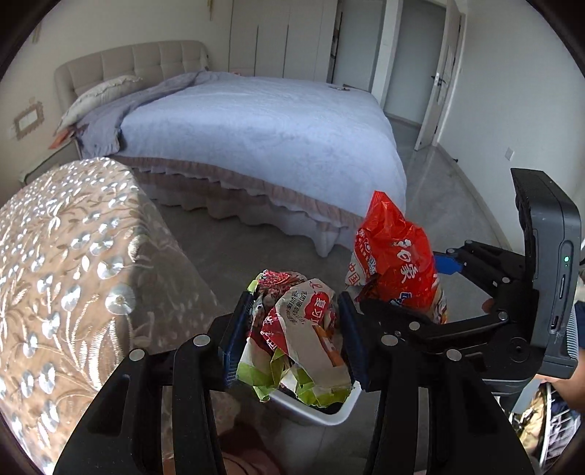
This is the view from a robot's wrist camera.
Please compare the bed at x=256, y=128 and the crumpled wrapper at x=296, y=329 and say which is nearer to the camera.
the crumpled wrapper
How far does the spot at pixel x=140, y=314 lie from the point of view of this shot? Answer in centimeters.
roughly 12.1 cm
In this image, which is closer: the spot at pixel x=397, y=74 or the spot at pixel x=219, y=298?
the spot at pixel x=219, y=298
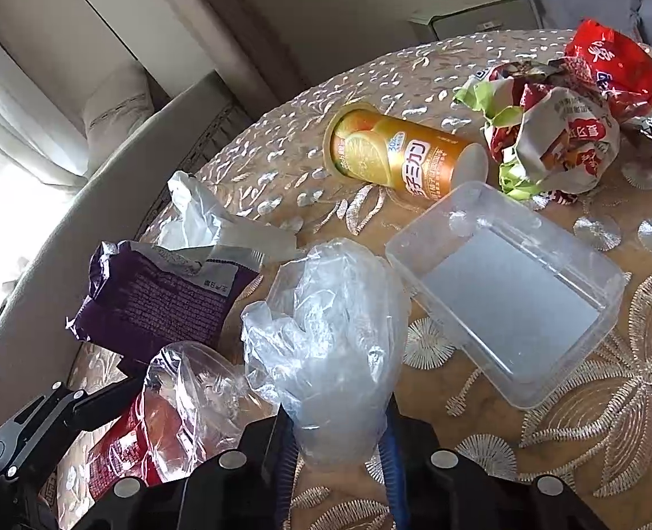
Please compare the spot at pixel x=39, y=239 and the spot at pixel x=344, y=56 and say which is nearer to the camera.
the spot at pixel x=39, y=239
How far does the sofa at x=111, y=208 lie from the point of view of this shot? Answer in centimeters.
roughly 50.8 cm
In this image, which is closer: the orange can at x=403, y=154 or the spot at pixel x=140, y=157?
the orange can at x=403, y=154
